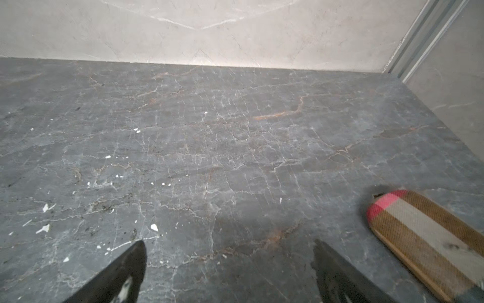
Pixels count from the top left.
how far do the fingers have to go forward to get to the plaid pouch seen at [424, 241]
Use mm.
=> Approximately 29 mm
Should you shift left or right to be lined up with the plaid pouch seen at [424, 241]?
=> Right
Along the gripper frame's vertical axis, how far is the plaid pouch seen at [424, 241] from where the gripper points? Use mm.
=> 31 mm down
